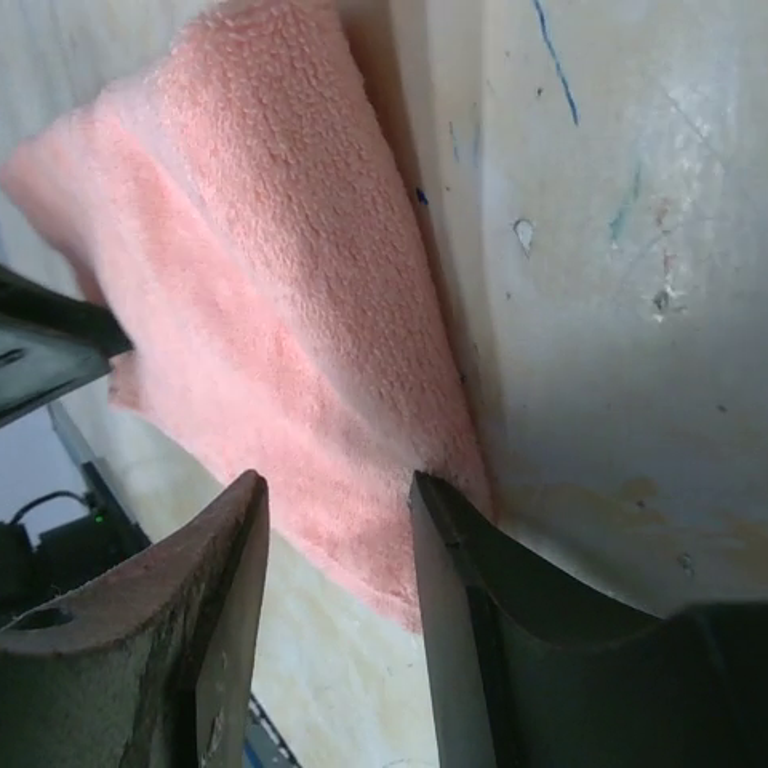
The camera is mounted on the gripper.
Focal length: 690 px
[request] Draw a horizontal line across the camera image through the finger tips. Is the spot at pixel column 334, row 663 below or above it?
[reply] below
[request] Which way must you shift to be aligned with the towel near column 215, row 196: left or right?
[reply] left
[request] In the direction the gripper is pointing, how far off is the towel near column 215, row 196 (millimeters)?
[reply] 34
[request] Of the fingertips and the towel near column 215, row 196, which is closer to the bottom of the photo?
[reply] the fingertips
